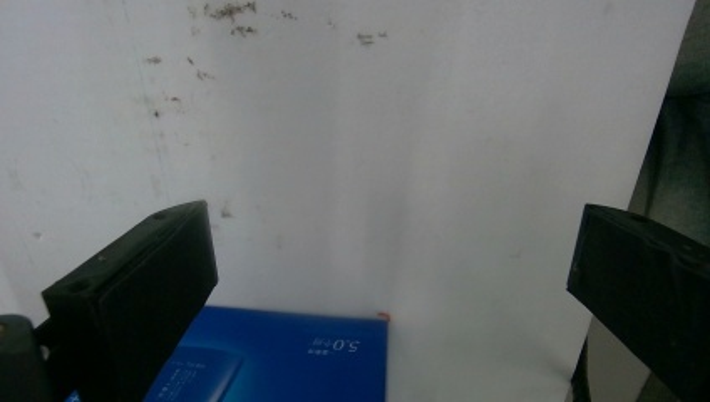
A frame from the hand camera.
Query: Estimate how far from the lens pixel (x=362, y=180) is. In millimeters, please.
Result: 231mm
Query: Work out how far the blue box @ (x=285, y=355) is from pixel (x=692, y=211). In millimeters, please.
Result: 392mm
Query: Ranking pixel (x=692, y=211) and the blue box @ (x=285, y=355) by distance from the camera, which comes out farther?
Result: pixel (x=692, y=211)
